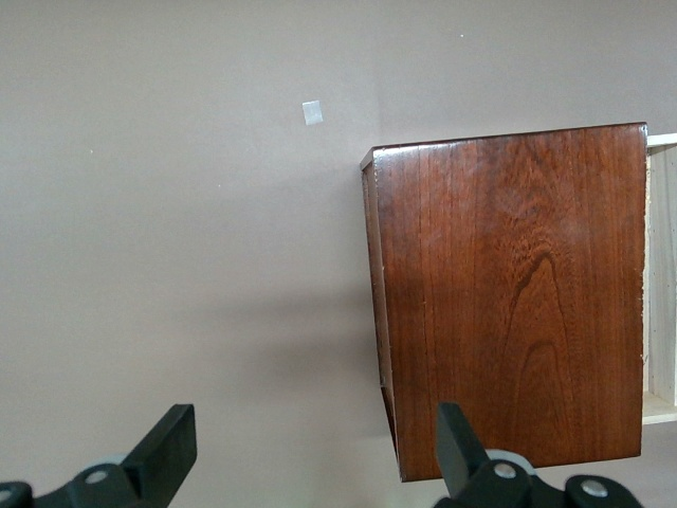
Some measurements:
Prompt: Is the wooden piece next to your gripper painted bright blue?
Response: No, it is reddish-brown with a visible wood grain.

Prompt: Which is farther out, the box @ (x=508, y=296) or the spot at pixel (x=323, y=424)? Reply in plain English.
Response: Comparing the spot at pixel (x=323, y=424) and the box @ (x=508, y=296), the more distant object is the spot at pixel (x=323, y=424).

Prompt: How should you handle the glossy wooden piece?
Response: Grip gently to avoid scratching its finish

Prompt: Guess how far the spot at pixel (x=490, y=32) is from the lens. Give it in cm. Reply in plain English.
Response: Seen from the camera, the spot at pixel (x=490, y=32) lies at a depth of 55.4 cm.

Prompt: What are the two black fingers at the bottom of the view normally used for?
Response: Gripping and holding objects

